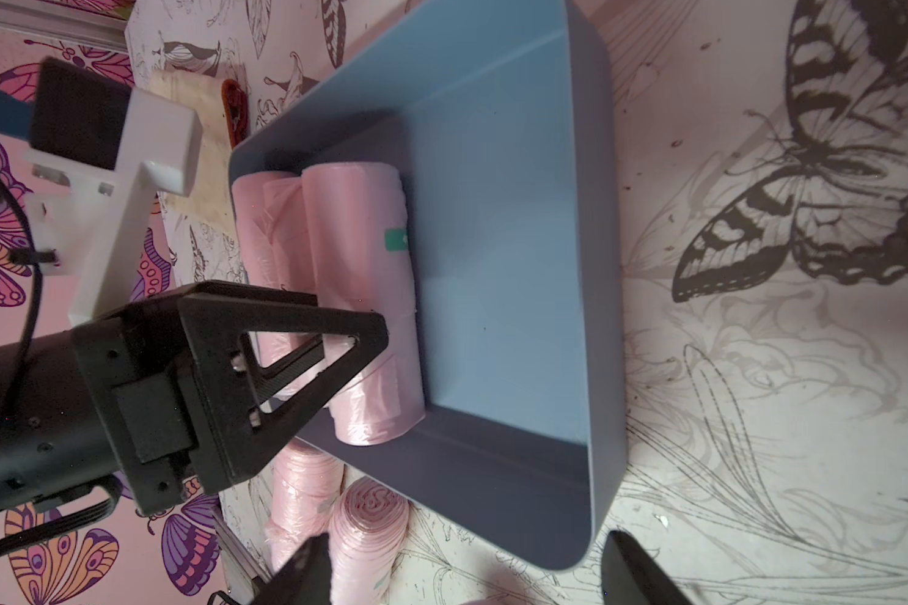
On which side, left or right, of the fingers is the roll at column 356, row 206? The roll at column 356, row 206? left.
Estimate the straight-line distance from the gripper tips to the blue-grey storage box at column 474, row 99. The fingertips are 16 centimeters from the blue-grey storage box.
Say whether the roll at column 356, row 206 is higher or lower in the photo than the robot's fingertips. In the photo, the roll at column 356, row 206 appears higher than the robot's fingertips.
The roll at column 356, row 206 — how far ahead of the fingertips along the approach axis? Looks like 14 centimeters.
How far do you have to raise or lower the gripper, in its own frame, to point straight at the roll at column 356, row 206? The TCP, moving up or down in the gripper frame to center on the roll at column 356, row 206, needs to go 5 centimeters up.
